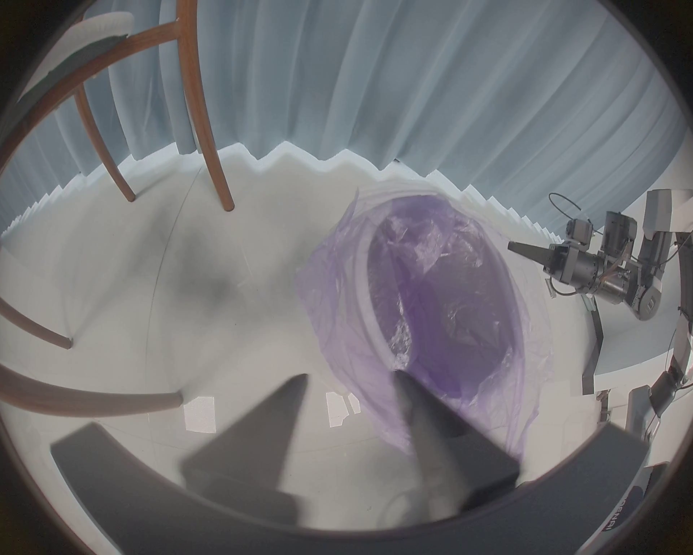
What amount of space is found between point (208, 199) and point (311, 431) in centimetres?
57.2

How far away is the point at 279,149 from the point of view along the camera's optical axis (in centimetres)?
53.2

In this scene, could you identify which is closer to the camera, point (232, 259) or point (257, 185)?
point (232, 259)

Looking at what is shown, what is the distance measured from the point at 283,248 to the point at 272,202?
5.62 inches

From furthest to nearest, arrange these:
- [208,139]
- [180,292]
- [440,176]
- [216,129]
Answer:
[440,176] → [216,129] → [180,292] → [208,139]

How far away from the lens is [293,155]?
0.538 meters

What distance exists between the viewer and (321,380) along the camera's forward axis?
0.314 m

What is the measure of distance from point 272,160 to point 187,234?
1.114 feet

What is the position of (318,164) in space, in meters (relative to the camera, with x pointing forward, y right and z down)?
(0.547, -0.087, -0.368)

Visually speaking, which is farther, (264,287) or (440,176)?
(440,176)

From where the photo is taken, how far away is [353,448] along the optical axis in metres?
0.272

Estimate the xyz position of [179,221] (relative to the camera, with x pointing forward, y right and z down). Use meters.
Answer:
(0.352, -0.403, -0.139)

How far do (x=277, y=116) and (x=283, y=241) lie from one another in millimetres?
383

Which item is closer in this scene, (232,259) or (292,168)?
(232,259)

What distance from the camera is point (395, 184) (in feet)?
1.983

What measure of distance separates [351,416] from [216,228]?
0.489 meters

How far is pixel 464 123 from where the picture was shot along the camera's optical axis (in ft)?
1.313

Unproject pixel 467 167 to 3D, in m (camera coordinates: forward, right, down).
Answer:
(0.589, 0.485, -0.438)

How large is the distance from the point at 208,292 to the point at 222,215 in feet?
0.643

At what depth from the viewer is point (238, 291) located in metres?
0.336

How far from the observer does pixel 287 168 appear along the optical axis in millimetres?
505

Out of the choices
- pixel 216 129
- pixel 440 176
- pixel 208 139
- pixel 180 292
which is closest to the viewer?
pixel 208 139

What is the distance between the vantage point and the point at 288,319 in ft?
1.123
